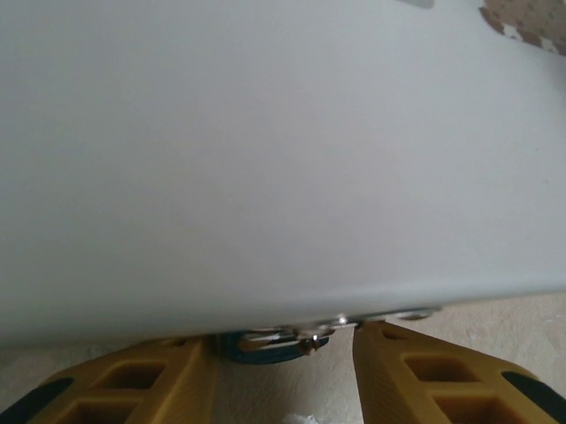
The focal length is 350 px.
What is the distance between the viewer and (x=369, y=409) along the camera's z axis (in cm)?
8.0

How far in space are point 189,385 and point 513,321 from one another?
14.9 cm

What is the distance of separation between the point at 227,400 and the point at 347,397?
0.041 m

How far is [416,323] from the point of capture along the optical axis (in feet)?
0.440

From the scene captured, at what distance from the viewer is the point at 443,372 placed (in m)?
0.071

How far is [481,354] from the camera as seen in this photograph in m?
0.070

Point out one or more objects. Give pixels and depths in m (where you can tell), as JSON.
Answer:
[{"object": "blue padlock", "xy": [263, 353], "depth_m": 0.100}, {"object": "white box", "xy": [266, 159]}]

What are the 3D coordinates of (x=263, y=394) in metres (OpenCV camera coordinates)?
(-0.005, 0.057, 0.105)

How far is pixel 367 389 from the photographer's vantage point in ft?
0.265

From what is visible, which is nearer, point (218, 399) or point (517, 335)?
point (218, 399)

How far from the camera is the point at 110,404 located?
0.058 m

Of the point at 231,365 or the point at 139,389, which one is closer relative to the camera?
the point at 139,389

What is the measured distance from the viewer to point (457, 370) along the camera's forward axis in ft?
0.222

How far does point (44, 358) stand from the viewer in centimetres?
9.0

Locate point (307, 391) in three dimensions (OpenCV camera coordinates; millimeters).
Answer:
(9, 58, 110)

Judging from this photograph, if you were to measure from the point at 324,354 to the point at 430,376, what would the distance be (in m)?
0.049

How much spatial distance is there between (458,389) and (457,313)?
97 mm

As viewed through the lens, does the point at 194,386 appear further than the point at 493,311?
No
